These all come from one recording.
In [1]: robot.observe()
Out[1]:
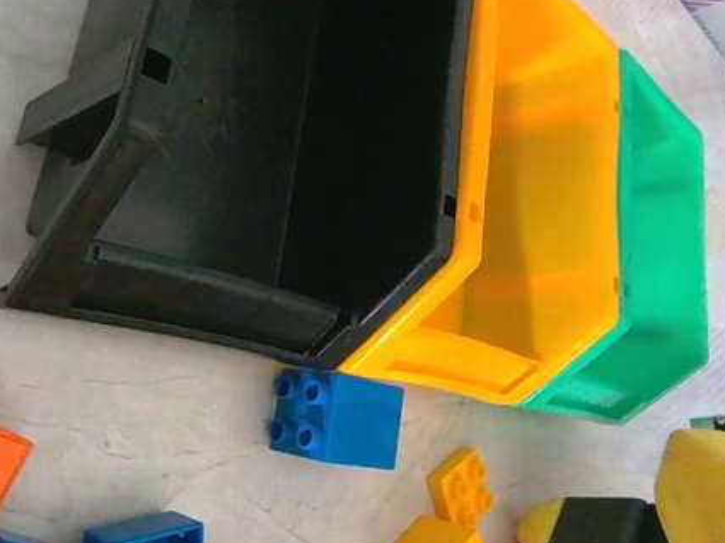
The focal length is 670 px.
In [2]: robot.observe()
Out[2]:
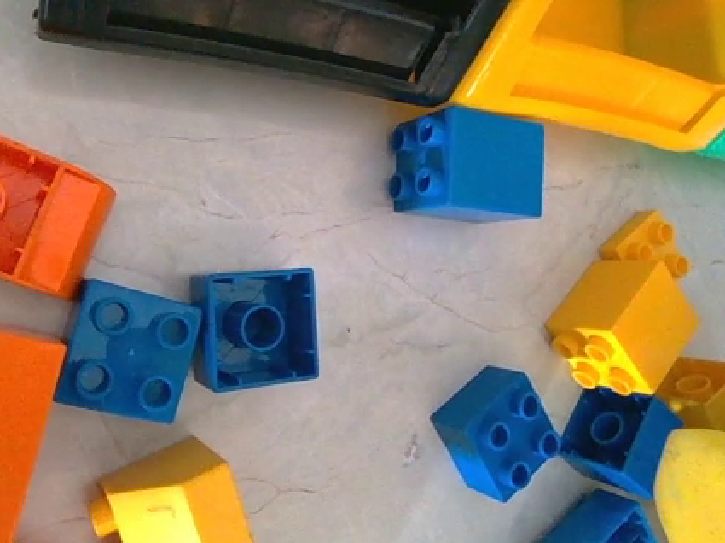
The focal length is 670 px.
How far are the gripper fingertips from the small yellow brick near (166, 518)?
It measures 9.2 centimeters.
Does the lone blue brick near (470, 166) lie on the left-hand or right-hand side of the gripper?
My answer: right.
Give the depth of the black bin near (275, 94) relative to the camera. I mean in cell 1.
It's about 27.7 centimeters away.
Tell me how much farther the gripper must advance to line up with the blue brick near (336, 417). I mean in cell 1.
Something like 11.7 centimeters.
